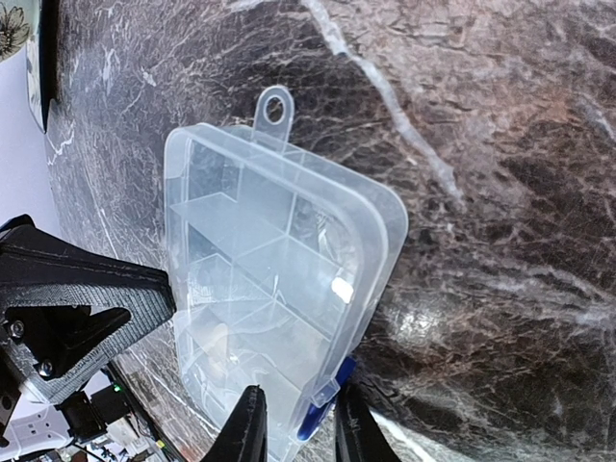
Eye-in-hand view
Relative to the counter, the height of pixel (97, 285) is two inches.
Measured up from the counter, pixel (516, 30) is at zero inches.
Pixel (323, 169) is zero inches above the counter.
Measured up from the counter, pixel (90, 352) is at two inches.
